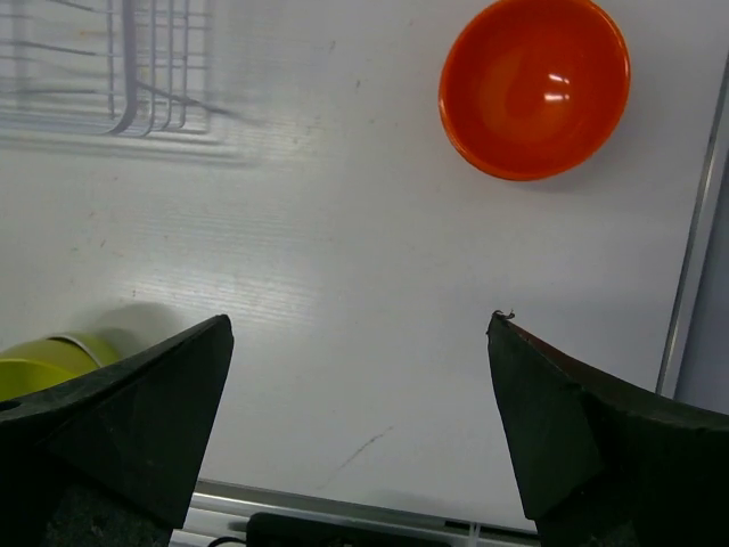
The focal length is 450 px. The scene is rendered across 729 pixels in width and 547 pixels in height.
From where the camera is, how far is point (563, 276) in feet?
1.18

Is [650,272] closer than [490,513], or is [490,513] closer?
[650,272]

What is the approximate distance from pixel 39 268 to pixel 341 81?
1.081 ft

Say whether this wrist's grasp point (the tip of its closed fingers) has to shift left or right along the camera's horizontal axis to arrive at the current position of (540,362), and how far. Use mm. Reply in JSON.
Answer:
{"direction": "right", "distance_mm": 44}

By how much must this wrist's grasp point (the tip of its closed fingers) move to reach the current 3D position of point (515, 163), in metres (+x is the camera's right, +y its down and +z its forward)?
(0.100, -0.090, 0.149)

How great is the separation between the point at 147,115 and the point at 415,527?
1.439 ft

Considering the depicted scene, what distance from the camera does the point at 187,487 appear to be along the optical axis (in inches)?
4.56

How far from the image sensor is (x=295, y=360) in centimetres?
40.1

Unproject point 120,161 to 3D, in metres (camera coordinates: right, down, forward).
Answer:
(-0.220, -0.096, 0.386)

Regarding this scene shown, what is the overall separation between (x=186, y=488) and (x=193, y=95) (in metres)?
0.34

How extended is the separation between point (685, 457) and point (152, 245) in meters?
0.42

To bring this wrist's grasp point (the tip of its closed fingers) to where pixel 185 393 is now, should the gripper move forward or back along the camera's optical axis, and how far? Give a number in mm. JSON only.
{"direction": "back", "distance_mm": 35}

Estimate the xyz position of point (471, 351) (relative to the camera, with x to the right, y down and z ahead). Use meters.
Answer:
(0.083, 0.068, 0.380)

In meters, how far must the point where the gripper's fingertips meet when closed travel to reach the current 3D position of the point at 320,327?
0.25

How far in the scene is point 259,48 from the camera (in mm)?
355

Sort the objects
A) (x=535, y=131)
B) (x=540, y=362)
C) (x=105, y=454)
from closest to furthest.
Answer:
(x=105, y=454) → (x=540, y=362) → (x=535, y=131)

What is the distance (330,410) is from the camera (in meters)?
0.41

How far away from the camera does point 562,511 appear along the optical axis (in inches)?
3.55

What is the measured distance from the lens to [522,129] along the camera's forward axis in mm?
313

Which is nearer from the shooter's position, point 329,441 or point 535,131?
point 535,131

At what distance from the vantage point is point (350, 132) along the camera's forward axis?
359 mm

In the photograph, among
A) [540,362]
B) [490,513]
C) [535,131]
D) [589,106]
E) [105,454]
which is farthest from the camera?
[490,513]

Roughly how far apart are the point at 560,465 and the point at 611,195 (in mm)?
307

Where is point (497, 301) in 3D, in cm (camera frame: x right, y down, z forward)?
(10.2, 2.5, 36.9)

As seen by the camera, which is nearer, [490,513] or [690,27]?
[690,27]

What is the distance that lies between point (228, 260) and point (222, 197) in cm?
5.4

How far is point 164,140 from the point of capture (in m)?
0.38
